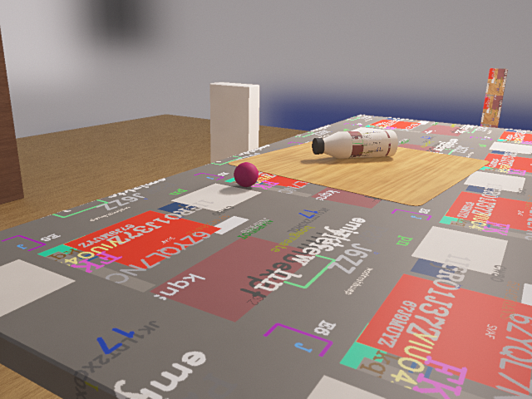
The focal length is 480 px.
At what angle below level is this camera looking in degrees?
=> 18
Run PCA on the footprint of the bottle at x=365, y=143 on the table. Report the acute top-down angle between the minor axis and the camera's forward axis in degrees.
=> 16
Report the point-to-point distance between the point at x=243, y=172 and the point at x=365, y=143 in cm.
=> 29.1
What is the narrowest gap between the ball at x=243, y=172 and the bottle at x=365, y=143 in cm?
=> 18.8
